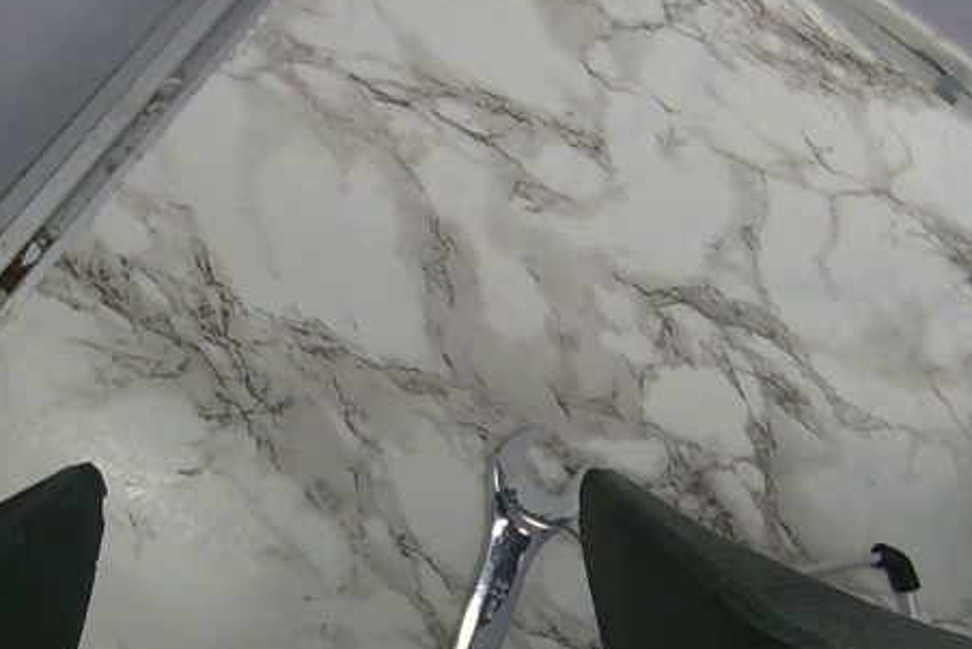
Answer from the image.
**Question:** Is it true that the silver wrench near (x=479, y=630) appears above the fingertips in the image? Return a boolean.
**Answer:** False

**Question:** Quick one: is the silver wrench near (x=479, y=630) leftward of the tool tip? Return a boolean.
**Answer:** False

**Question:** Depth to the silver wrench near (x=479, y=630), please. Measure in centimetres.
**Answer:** 33.6

